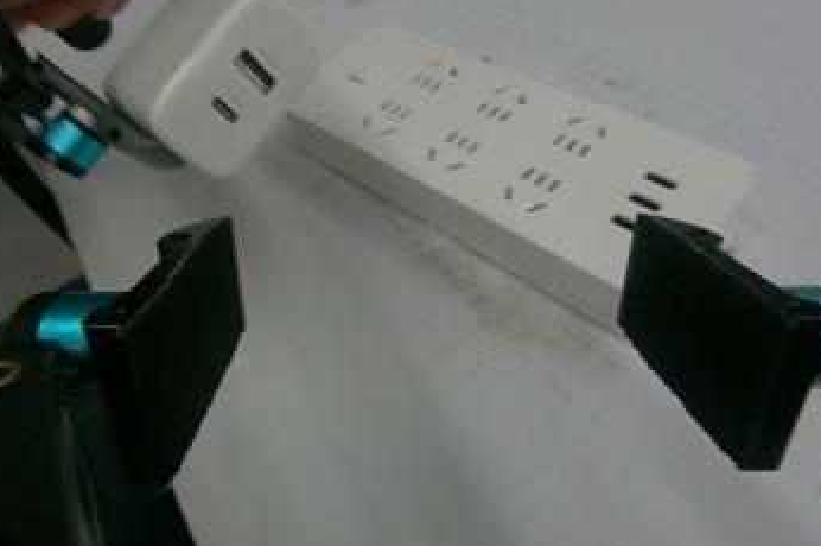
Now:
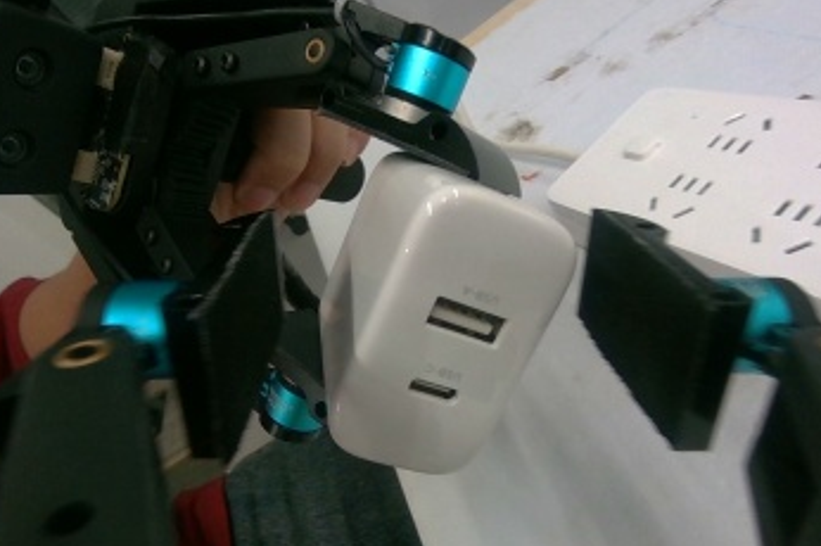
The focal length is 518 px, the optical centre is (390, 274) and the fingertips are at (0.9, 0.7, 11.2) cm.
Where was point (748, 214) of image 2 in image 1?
[429, 139]
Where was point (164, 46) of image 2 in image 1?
out of view
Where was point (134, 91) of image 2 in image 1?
out of view
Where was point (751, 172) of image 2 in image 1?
[436, 107]
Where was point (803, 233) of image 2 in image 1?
[459, 157]
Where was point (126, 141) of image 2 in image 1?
out of view
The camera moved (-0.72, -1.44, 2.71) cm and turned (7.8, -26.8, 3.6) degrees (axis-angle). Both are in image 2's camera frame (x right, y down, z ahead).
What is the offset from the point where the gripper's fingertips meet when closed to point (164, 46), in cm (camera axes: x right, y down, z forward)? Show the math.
Same point in image 1: out of view, so can't triangulate
Depth by eye ≈ 13.3 cm
Right of the camera = (x - centre x) * depth / focal length = (164 - 390) * 13.3 / 518 = -5.8 cm
Down from the camera = (y - centre y) * depth / focal length = (46 - 274) * 13.3 / 518 = -5.9 cm
Offset = (right, down, depth) - fingertips = (-5.8, -5.9, 13.3) - (0.9, 0.7, 11.2) = (-6.7, -6.6, 2.1) cm
Would closing now pinch that exact spot? no
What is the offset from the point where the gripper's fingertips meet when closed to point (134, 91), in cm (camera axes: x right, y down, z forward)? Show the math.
Same point in image 1: out of view, so can't triangulate
Depth by eye ≈ 13.1 cm
Right of the camera = (x - centre x) * depth / focal length = (134 - 390) * 13.1 / 518 = -6.5 cm
Down from the camera = (y - centre y) * depth / focal length = (91 - 274) * 13.1 / 518 = -4.6 cm
Offset = (right, down, depth) - fingertips = (-6.5, -4.6, 13.1) - (0.9, 0.7, 11.2) = (-7.4, -5.3, 1.9) cm
Would closing now pinch that exact spot? no
